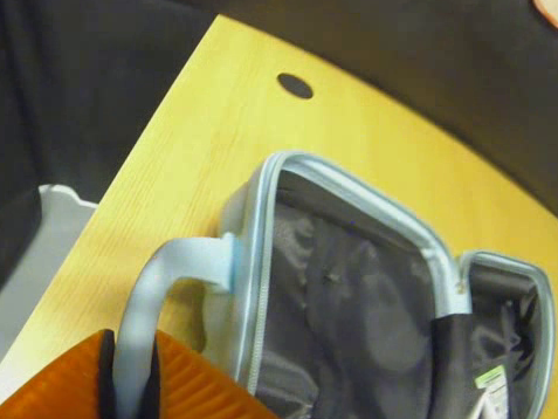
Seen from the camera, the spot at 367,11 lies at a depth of 0.471 meters.
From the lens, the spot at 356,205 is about 0.284 meters away.
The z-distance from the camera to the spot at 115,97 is 0.601 meters.
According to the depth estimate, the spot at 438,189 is 0.505 meters from the camera.
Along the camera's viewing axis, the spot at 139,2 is 0.452 meters out.
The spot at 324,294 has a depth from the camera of 0.268 meters.
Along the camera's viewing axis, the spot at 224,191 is 0.319 meters out.
